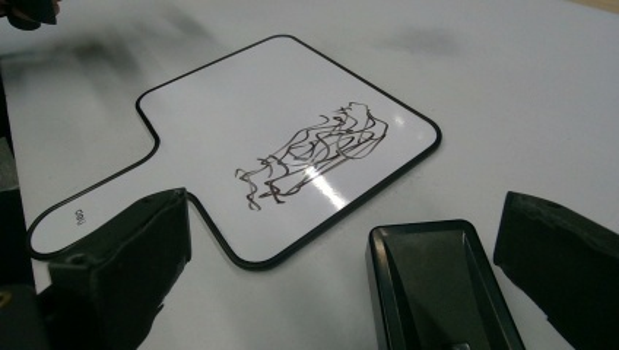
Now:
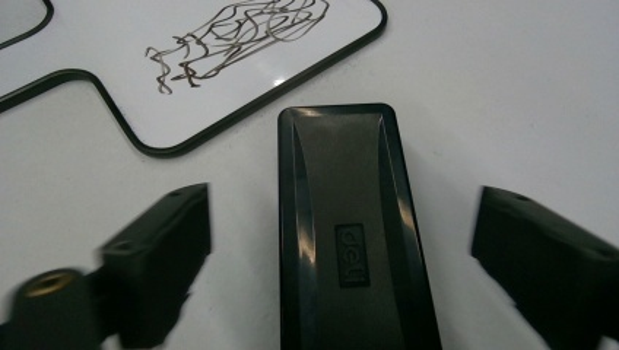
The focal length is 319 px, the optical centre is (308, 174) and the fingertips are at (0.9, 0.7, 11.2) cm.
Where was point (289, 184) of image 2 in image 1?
[390, 302]
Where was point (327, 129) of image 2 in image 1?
[416, 246]
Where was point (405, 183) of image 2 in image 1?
[499, 297]
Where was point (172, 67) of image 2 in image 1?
[259, 186]
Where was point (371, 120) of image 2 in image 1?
[455, 236]
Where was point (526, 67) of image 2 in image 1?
[581, 171]
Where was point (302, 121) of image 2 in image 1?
[392, 240]
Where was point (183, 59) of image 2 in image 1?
[267, 178]
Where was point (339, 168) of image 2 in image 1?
[434, 285]
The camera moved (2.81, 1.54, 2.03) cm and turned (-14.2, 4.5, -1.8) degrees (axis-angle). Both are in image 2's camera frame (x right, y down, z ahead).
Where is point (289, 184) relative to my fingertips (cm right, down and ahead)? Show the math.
Match in image 1: (390, 302)
Lens distortion: small
Corrected for the turn = (390, 302) rotated by (14.2, -4.5, 1.8) degrees = (357, 218)
Shift in x = 357 - 289 = 68 px
Pixels from centre = 357 - 308 = 49 px
Depth = (focal length * move right - pixels from centre * move ahead) / shift = (319 * 2.81 - 49 * 2.03) / 68 = (896.39 - 99.47) / 68 = 796.92 / 68 = 11.7 cm
Right of the camera = (x - centre x) * depth / focal length = (289 - 308) * 11.7 / 319 = -0.7 cm
Down from the camera = (y - centre y) * depth / focal length = (184 - 174) * 11.7 / 319 = 0.4 cm
Offset = (right, down, depth) - fingertips = (-0.7, 0.4, 11.7) - (0.9, 0.7, 11.2) = (-1.6, -0.3, 0.5) cm
If I closed now, would that point be between the fingertips? maybe
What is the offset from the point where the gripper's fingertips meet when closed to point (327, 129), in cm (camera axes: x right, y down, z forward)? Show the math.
Match in image 1: (416, 246)
Lens distortion: small
Corrected for the turn = (416, 246) rotated by (14.2, -4.5, 1.8) degrees = (385, 168)
Shift in x = 385 - 327 = 58 px
Pixels from centre = 385 - 308 = 77 px
Depth = (focal length * move right - pixels from centre * move ahead) / shift = (319 * 2.81 - 77 * 2.03) / 58 = (896.39 - 156.31) / 58 = 740.08 / 58 = 12.8 cm
Right of the camera = (x - centre x) * depth / focal length = (327 - 308) * 12.8 / 319 = 0.8 cm
Down from the camera = (y - centre y) * depth / focal length = (129 - 174) * 12.8 / 319 = -1.8 cm
Offset = (right, down, depth) - fingertips = (0.8, -1.8, 12.8) - (0.9, 0.7, 11.2) = (-0.1, -2.5, 1.6) cm
If I closed now, would that point be between the fingertips? no
